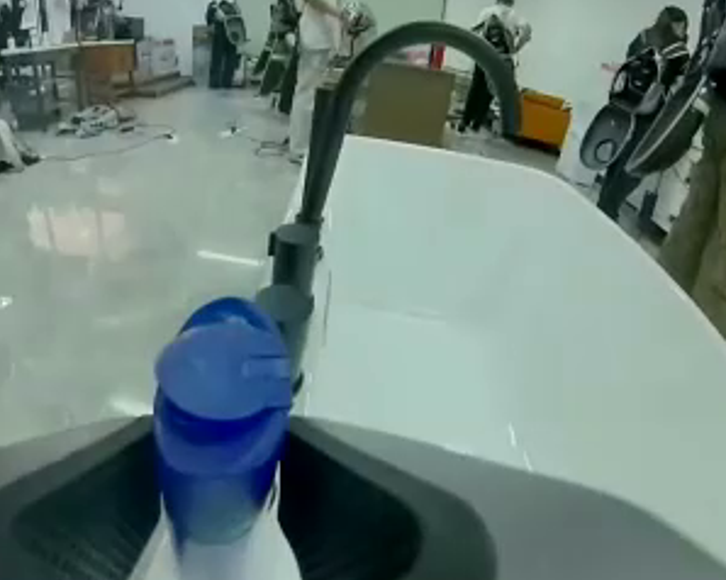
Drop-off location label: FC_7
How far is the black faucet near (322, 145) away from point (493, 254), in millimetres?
about 820 mm
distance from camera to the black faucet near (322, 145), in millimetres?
about 370 mm
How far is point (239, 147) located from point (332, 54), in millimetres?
about 1095 mm
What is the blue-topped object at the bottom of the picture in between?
It is between the two dark gripper jaws.
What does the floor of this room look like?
The floor is pale and shiny, with light reflecting off it.
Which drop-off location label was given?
The drop-off location label is FC_7.
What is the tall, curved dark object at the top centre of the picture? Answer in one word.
Faucet
